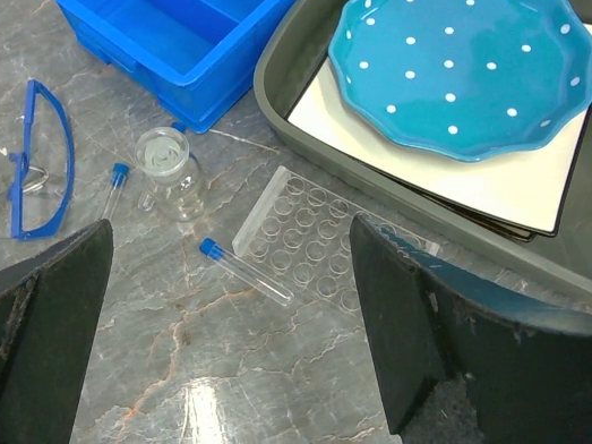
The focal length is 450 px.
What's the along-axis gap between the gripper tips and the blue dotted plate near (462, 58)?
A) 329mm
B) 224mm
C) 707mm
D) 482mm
B
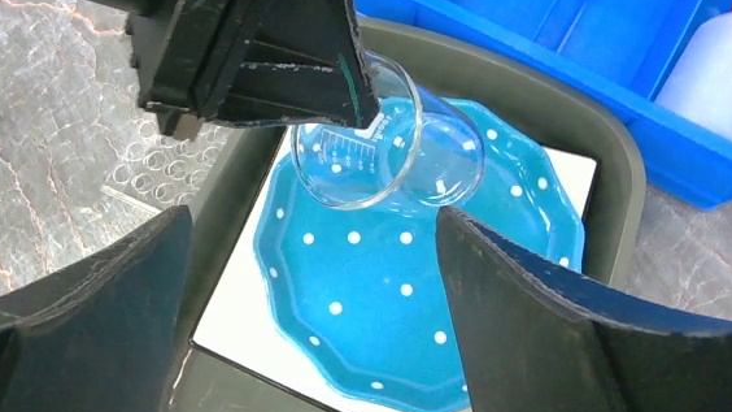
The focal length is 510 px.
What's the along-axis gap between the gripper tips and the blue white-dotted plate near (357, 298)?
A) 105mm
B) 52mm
B
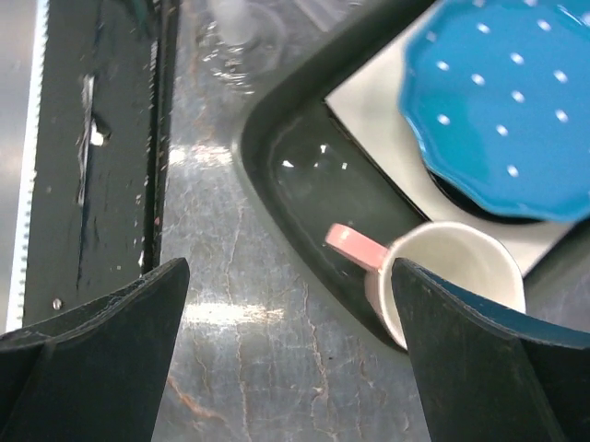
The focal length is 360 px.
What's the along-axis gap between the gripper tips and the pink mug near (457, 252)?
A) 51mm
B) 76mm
A
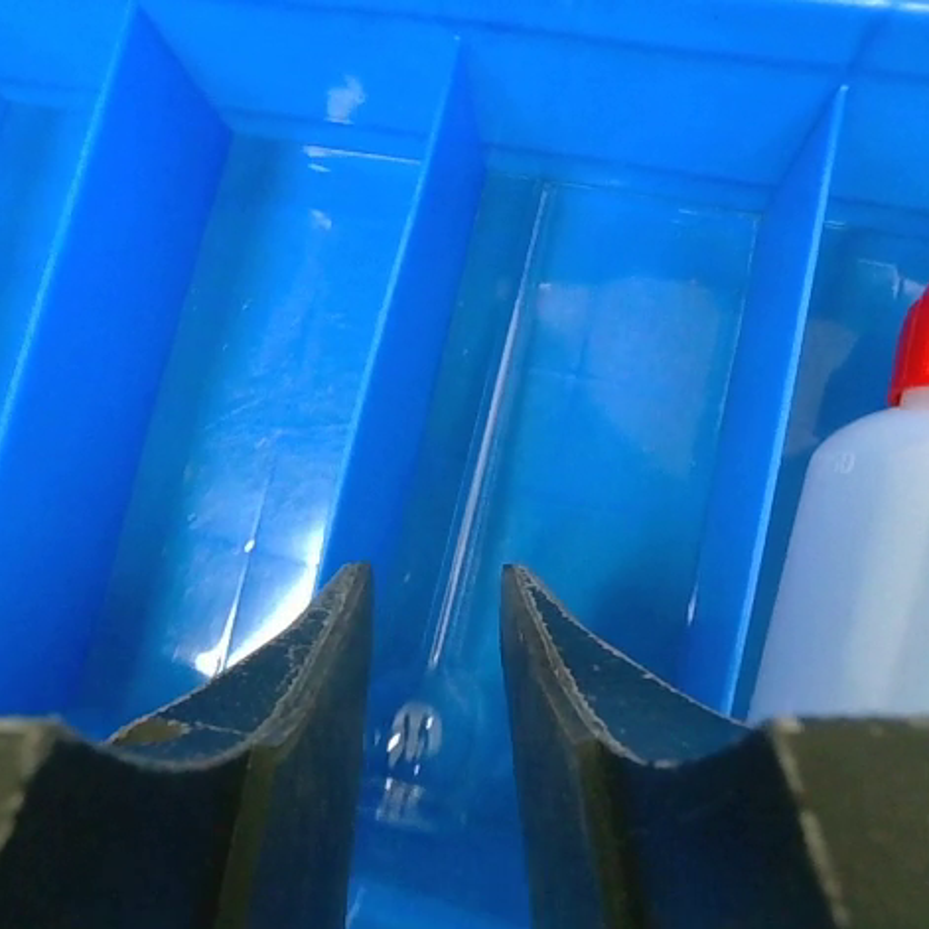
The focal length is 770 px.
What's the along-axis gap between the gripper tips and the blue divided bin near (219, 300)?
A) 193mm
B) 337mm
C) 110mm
C
